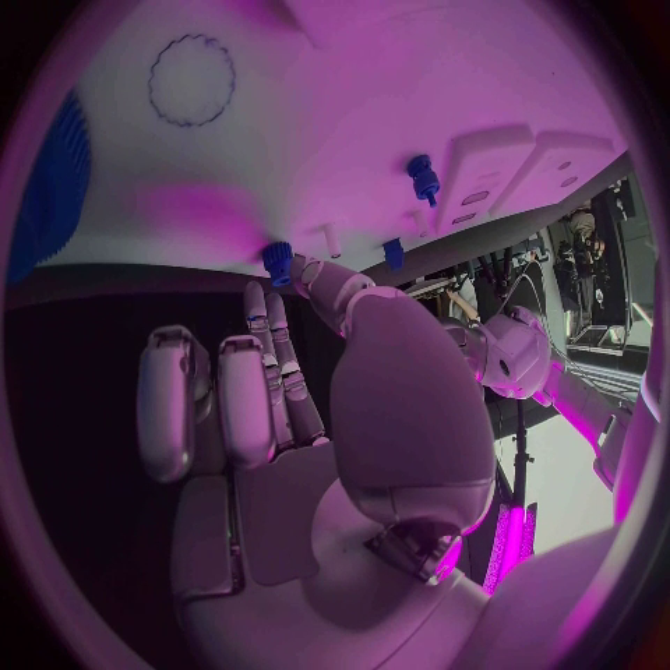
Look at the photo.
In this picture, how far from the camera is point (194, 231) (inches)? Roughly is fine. 3
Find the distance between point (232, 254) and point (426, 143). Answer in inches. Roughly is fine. 5
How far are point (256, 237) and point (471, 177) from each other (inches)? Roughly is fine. 6
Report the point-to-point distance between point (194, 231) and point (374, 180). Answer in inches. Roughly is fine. 4
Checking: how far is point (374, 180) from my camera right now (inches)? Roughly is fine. 4
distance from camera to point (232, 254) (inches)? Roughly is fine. 4
